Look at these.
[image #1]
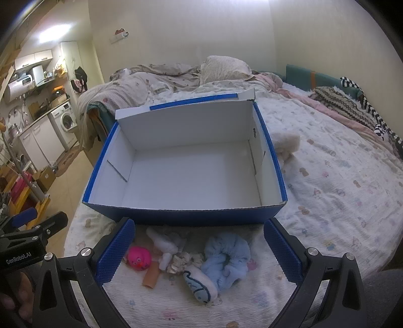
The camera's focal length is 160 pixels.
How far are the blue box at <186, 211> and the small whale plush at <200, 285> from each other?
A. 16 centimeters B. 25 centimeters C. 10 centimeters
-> C
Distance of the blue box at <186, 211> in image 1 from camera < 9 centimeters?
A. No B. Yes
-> A
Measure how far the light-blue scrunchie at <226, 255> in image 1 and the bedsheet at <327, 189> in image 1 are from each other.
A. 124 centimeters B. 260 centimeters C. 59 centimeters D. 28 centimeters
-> D
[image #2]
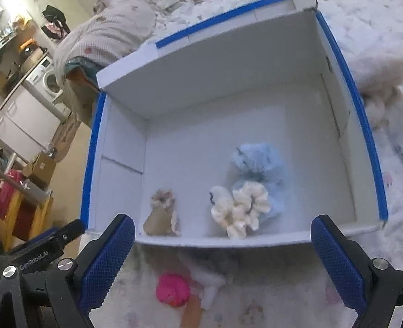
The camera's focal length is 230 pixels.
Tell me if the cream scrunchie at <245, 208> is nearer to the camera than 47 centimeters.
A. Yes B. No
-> A
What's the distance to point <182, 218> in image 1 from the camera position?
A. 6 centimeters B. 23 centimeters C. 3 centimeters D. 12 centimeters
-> B
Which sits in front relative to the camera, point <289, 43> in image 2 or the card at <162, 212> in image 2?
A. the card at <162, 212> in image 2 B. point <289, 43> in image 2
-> B
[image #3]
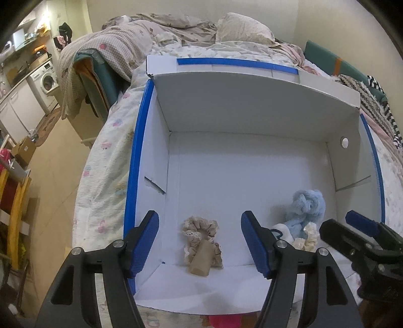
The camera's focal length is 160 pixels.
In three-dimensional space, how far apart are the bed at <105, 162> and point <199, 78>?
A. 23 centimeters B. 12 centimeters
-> A
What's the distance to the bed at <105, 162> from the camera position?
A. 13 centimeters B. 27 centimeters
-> B
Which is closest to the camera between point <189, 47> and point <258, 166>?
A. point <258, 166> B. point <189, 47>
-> A
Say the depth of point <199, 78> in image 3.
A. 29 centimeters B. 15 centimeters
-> B
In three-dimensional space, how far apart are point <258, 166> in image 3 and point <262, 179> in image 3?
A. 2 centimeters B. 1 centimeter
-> A
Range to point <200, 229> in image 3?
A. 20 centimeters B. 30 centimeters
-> A
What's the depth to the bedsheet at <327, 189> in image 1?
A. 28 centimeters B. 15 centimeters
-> A
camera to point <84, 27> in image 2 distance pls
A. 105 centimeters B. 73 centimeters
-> B
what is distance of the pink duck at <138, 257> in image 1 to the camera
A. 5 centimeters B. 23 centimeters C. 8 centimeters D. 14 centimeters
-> B
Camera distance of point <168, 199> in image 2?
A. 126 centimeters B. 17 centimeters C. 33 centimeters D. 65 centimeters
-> C
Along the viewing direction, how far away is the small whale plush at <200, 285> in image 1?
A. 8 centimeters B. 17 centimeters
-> B
